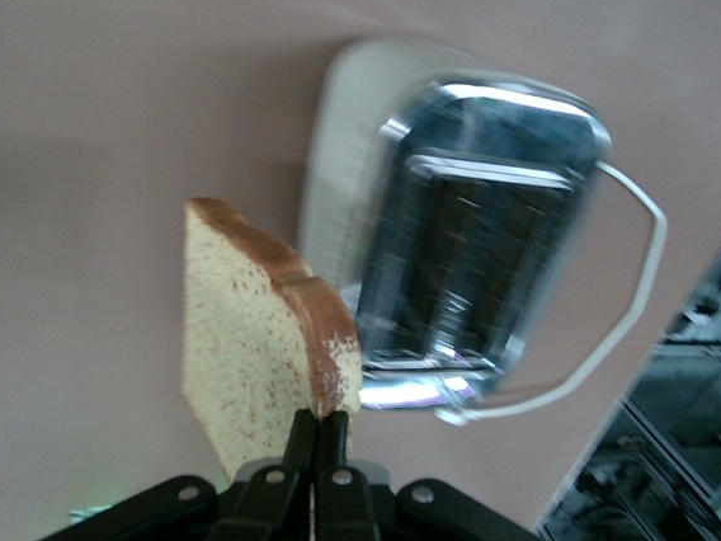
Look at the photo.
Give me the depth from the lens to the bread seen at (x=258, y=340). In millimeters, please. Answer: Its depth is about 182 millimetres.
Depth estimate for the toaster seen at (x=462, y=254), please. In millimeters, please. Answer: 324 millimetres or so.
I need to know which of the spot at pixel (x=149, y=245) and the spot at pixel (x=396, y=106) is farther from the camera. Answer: The spot at pixel (x=149, y=245) lies farther out.
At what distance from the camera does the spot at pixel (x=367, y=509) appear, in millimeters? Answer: I'd say 106 millimetres.
